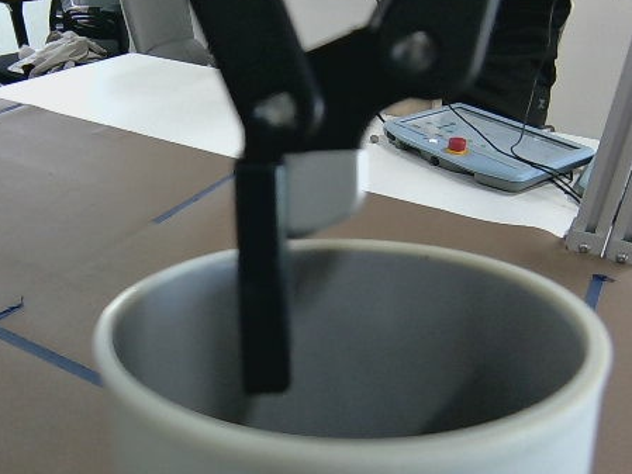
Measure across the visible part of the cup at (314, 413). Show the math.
True size ≈ 7.6 cm
Opposite edges: (110, 413), (598, 413)
Apparent size = 598 - 110 = 488 px
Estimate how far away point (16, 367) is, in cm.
46.3
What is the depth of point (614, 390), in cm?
46.0
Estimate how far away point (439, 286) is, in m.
0.137
